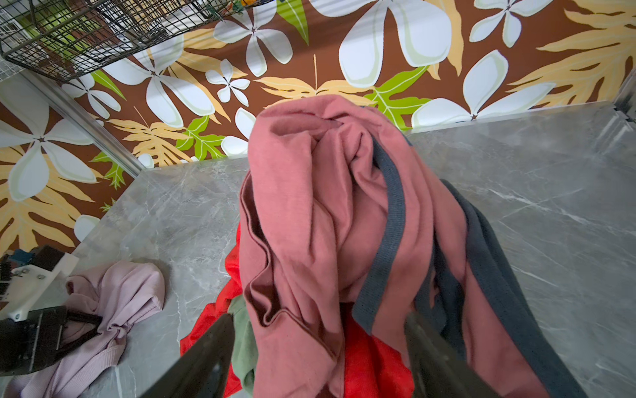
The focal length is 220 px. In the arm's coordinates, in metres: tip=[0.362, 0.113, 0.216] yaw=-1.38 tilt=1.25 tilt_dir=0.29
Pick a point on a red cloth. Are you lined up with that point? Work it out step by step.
Red cloth: at (224, 300)
Spot straight below the gripper: (359, 371)
Gap right in the image ~ -0.134 m
Gap up in the image ~ 0.062 m
Image right, in the arm's axes = (cos(yaw), sin(yaw)) = (cos(-1.38), sin(-1.38)) = (0.190, -0.982)
Image up, in the arm's axes = (-sin(yaw), cos(yaw)) = (0.982, 0.190)
Move = gap right * image right + gap up * image up = -0.134 * (0.190, -0.982) + 0.062 * (0.982, 0.190) = (0.035, 0.143) m
New position = tip + move = (0.362, 0.113) + (0.035, 0.143) = (0.397, 0.256) m
Distance to move = sqrt(0.035**2 + 0.143**2) = 0.147 m
Lined up (within 0.02 m)? 0.147 >= 0.02, so no
